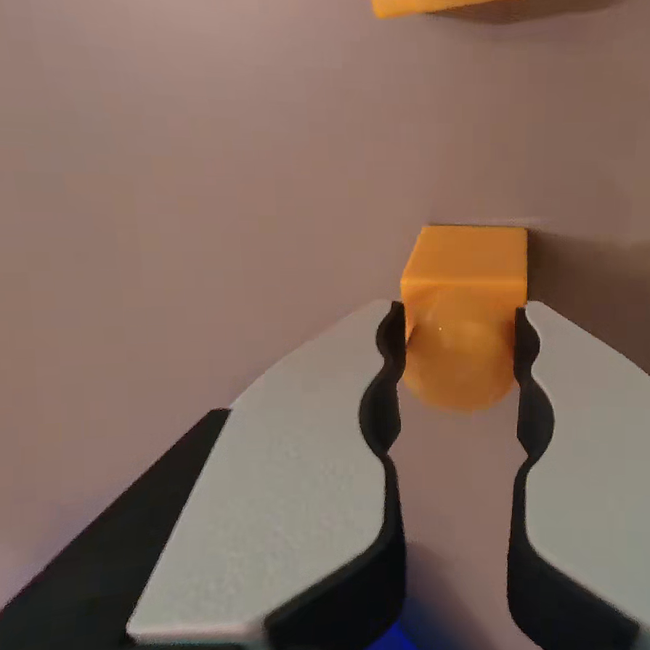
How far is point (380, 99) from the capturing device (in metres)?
0.16

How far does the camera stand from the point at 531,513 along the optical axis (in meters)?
0.07

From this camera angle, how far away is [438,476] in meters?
0.22

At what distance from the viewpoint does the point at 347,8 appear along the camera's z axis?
155 mm

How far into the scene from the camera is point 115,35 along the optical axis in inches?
7.11

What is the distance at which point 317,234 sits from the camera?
0.19m

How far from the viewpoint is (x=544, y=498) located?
0.237ft

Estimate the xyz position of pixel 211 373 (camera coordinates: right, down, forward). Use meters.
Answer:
(-0.038, 0.019, 0.232)

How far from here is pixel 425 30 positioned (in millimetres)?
151

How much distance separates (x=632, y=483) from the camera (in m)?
0.07

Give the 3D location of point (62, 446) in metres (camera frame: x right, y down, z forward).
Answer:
(-0.105, 0.053, 0.279)
